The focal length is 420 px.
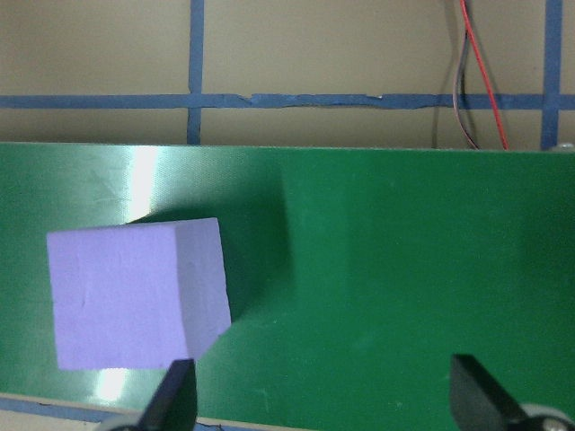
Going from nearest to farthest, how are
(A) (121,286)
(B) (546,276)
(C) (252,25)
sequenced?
(A) (121,286)
(B) (546,276)
(C) (252,25)

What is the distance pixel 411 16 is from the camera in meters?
0.272

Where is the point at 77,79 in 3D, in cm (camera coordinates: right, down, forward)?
(-15.9, -10.1, 30.9)

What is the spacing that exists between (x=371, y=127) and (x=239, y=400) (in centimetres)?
18.8

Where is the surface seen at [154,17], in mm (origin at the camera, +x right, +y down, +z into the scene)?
(-98, -142, 298)

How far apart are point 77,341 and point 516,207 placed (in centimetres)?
21.4

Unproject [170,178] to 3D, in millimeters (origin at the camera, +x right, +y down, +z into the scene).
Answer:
(-66, -20, 228)

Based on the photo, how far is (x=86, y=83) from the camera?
30.8 cm

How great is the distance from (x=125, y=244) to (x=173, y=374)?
6.9cm

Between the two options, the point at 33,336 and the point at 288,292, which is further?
the point at 33,336

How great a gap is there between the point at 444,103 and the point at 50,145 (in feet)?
0.797

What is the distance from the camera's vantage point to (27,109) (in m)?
0.316

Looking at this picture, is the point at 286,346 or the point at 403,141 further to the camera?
the point at 403,141

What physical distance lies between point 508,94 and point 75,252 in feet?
0.871

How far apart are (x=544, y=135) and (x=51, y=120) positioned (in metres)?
0.347

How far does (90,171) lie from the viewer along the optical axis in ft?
0.772

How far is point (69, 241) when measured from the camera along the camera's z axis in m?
0.183

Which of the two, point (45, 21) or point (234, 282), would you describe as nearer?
point (234, 282)

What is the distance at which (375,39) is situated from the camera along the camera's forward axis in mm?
276

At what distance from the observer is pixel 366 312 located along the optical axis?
216 millimetres

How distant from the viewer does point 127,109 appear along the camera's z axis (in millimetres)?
304

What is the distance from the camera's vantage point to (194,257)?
19.2cm

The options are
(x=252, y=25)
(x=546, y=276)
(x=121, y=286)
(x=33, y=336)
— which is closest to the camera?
(x=121, y=286)
